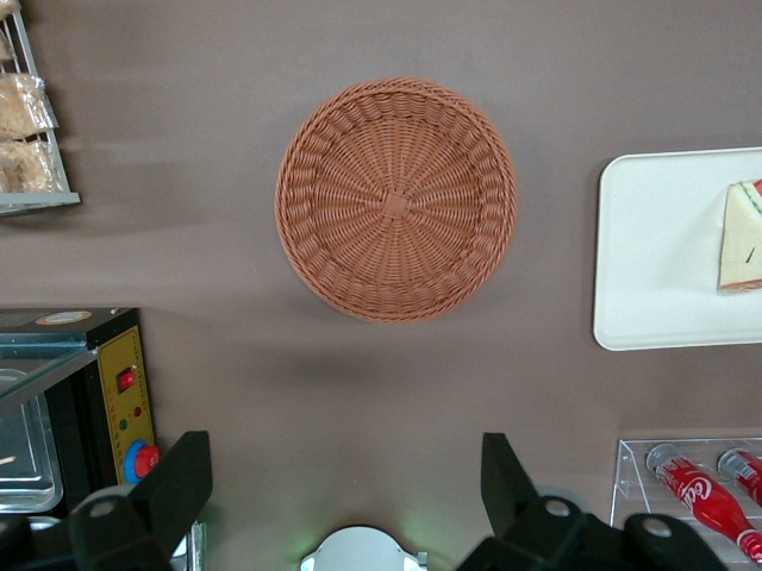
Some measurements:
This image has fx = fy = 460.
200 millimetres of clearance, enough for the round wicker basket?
no
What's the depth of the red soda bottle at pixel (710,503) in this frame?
573 millimetres
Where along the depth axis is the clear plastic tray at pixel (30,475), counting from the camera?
599 millimetres
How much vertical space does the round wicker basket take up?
56 millimetres
